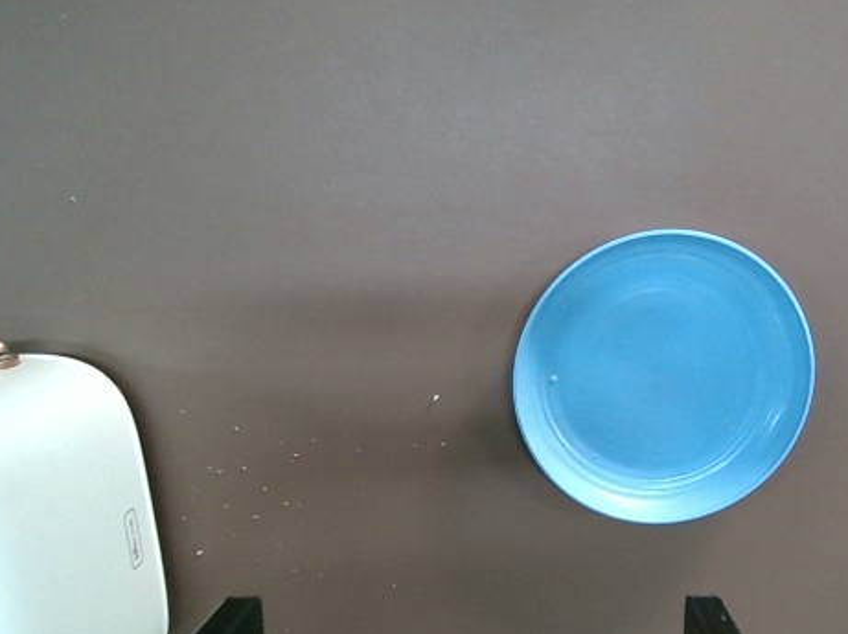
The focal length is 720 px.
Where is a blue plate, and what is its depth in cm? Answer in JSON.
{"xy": [664, 357], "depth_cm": 48.1}
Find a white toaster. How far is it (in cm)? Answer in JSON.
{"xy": [46, 592], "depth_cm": 36.0}
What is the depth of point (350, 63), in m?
0.435
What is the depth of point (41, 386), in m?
0.400
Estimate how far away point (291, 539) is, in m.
0.496
